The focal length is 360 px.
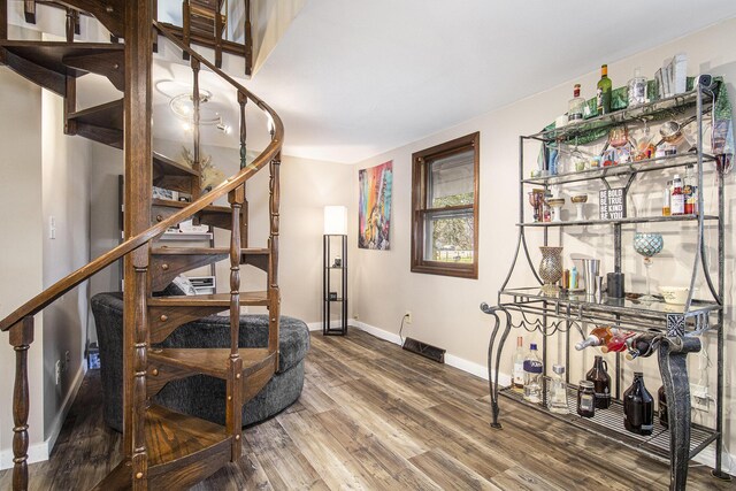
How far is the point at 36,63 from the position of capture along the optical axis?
1.80 metres

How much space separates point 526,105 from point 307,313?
136 inches

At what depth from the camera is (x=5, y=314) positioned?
188 cm

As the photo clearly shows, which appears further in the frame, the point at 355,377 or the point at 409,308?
the point at 409,308

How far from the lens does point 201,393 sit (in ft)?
7.27

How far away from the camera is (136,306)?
1517 mm

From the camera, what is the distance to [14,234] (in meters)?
1.89

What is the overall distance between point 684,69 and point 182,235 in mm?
4254

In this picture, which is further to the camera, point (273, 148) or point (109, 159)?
point (109, 159)

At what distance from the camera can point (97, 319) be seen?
86.8 inches

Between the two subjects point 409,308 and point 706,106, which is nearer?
point 706,106

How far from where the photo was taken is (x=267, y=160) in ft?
6.15

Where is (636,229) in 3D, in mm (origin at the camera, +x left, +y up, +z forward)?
(-1639, 98, 2193)

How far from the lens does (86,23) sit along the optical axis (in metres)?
2.28

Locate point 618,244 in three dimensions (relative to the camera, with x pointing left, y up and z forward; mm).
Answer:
(-1553, 7, 2230)

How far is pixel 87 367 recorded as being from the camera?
3.39m

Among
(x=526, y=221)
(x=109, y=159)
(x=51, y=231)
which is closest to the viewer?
(x=51, y=231)

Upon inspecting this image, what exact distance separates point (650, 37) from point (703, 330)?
1.60 meters

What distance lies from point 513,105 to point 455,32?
1.17m

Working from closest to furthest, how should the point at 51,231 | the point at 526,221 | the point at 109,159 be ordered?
1. the point at 51,231
2. the point at 526,221
3. the point at 109,159

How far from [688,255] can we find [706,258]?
77 millimetres

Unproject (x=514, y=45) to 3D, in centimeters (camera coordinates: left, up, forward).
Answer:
(-85, 116, 209)

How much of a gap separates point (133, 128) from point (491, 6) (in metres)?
1.90
